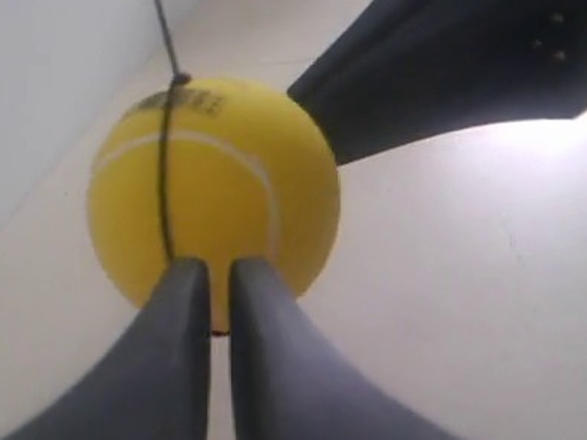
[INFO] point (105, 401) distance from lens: 7.5 cm
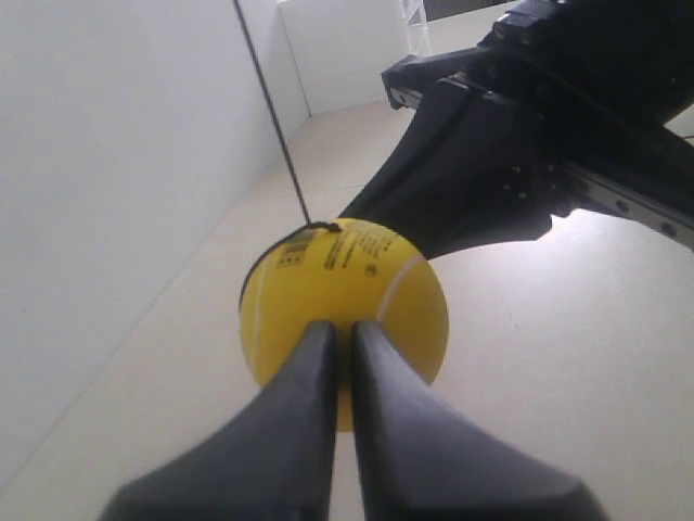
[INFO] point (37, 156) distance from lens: 45.3 cm
